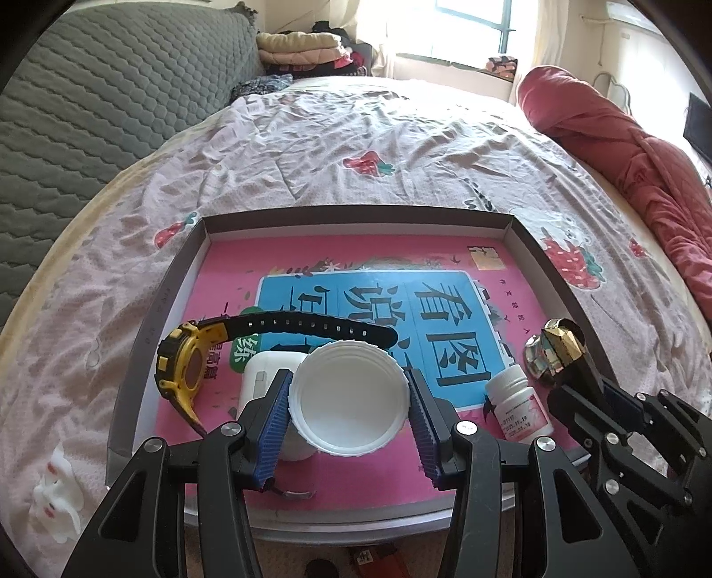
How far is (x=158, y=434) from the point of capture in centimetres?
12.1

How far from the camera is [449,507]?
10.7 cm

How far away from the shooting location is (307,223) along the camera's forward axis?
22.8 centimetres

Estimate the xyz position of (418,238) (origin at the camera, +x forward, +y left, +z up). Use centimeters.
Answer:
(23.8, -6.1, 6.0)

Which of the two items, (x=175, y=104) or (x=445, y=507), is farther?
(x=175, y=104)

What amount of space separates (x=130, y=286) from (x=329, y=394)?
22.6 centimetres

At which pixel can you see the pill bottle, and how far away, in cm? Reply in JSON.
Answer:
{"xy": [518, 408], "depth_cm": 11.6}

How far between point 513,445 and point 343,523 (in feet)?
0.295

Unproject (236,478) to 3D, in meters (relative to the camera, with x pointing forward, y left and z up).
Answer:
(0.062, 0.033, -0.049)

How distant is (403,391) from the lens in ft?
0.358

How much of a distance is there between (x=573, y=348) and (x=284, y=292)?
18.9 centimetres

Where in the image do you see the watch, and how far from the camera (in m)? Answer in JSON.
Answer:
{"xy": [187, 360], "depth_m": 0.121}

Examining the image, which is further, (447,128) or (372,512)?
(447,128)

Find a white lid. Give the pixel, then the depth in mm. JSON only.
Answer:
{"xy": [351, 400], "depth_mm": 109}

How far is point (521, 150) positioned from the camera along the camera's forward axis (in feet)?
1.370

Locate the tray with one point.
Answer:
[556,266]

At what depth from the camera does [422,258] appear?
0.728 ft

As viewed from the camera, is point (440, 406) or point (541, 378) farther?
point (541, 378)

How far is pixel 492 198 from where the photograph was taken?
30.8cm

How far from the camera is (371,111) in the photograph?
0.490 meters

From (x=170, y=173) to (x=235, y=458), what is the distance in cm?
42.9
